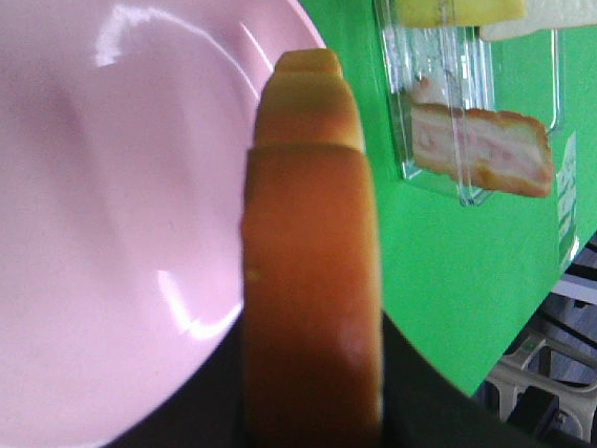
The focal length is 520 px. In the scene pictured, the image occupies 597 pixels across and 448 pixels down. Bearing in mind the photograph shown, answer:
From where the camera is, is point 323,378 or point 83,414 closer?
point 323,378

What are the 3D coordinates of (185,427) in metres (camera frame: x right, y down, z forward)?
(-0.015, 0.027, 0.071)

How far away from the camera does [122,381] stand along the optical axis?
20.8cm

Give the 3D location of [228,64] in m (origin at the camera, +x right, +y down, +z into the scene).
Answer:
(-0.029, -0.066, 0.212)

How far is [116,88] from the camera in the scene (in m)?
0.185

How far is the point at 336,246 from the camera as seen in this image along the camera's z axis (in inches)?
2.59

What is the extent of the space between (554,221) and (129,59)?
0.465m

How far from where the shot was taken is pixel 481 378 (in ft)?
1.535

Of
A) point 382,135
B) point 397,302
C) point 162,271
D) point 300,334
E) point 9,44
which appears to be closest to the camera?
point 300,334

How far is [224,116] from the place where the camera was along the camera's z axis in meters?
0.216

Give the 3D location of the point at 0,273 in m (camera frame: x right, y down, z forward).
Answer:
(-0.096, 0.016, 0.171)

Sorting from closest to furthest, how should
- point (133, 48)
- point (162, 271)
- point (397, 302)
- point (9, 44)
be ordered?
point (9, 44) < point (133, 48) < point (162, 271) < point (397, 302)

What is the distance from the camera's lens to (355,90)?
0.280 m

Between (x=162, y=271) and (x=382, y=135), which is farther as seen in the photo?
(x=382, y=135)

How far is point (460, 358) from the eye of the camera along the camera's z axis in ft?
1.417

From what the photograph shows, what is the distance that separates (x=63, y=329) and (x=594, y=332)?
3.373 m

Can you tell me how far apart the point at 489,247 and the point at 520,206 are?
0.059m

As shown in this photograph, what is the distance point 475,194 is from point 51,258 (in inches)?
8.42

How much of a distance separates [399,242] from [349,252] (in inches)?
10.95

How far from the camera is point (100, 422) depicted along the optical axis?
20.2 cm

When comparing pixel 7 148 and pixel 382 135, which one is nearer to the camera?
pixel 7 148

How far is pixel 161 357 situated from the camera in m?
0.219
